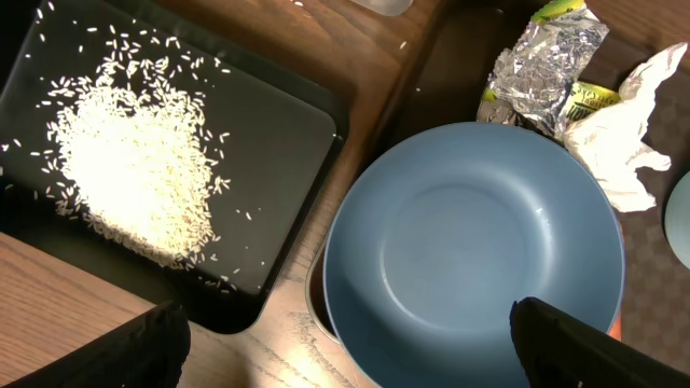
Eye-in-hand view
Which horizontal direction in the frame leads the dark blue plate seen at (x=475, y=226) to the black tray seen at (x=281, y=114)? Left.
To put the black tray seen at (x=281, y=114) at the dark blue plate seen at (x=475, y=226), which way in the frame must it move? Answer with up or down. Down.
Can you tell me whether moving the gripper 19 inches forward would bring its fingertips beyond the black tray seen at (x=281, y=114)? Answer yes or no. Yes.
